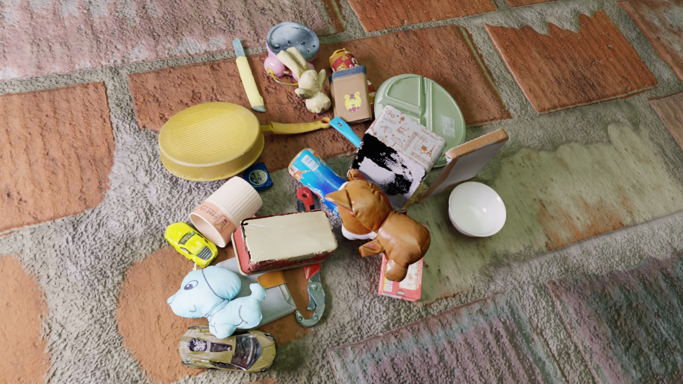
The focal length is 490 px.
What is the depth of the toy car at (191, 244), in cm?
87.5
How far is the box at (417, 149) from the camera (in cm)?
89.9
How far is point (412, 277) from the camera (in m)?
0.922
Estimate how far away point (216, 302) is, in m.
0.783
